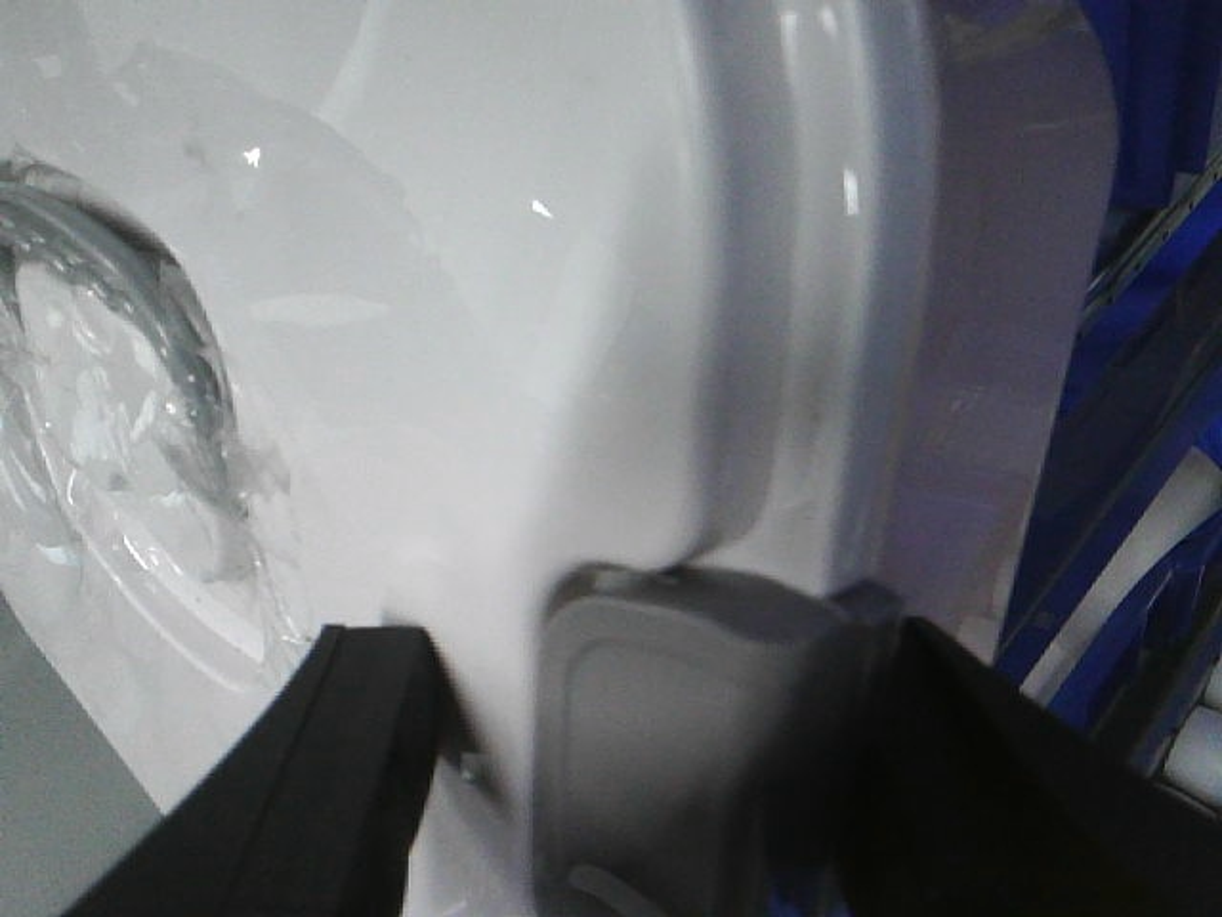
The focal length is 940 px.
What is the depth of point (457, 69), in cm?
8.0
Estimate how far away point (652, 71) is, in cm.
6.9
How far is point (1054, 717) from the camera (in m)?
0.08
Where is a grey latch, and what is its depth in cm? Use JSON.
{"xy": [701, 696], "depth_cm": 7.8}
